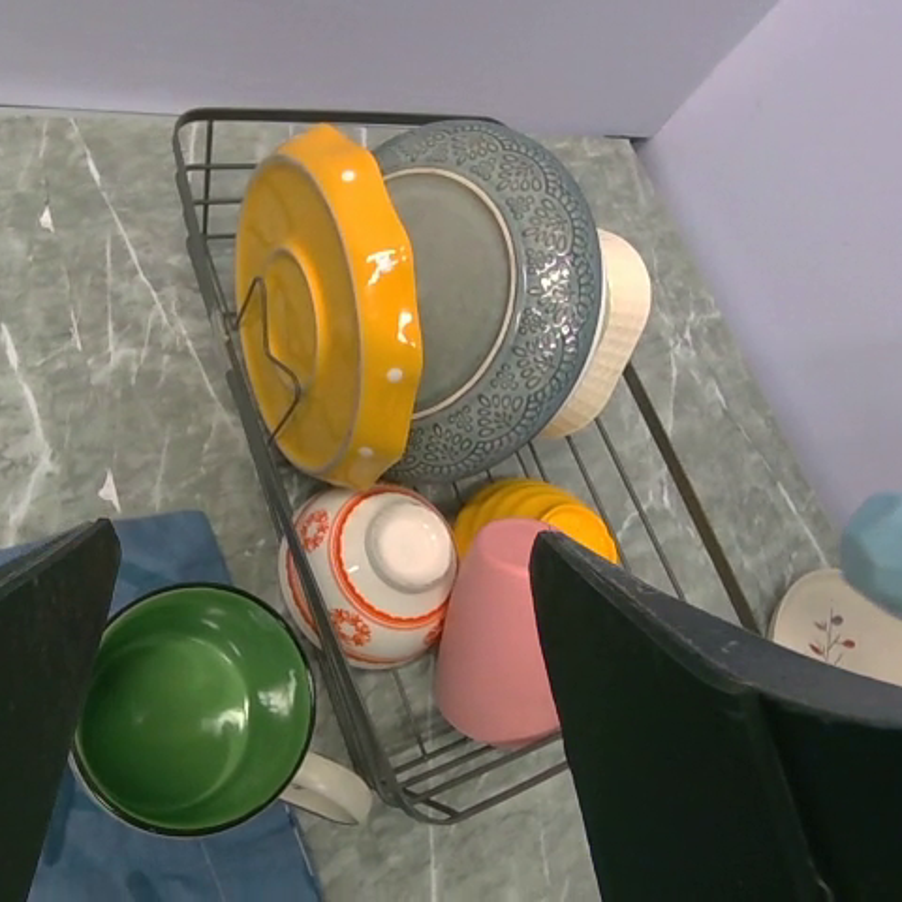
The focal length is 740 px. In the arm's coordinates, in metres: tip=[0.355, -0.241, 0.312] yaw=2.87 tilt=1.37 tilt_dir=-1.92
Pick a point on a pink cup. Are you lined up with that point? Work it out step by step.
Pink cup: at (493, 684)
Spot straight below the gripper: (136, 718)
Offset right in the picture ≈ 0.166 m
Offset up in the picture ≈ 0.017 m
Picture right, in the arm's axes = (cos(yaw), sin(yaw)) = (cos(2.87), sin(2.87)) = (-0.963, 0.268)
Picture up, in the arm's axes = (-sin(yaw), cos(yaw)) = (-0.268, -0.963)
Move = offset right * picture right + offset up * picture up = 0.166 * (-0.963, 0.268) + 0.017 * (-0.268, -0.963) = (-0.164, 0.028) m
Target = tip + move = (0.355, -0.241) + (-0.164, 0.028) = (0.191, -0.213) m
Length of the move = sqrt((-0.164)^2 + 0.028^2) = 0.166 m
Lined up (within 0.02 m)? 0.166 >= 0.02, so no
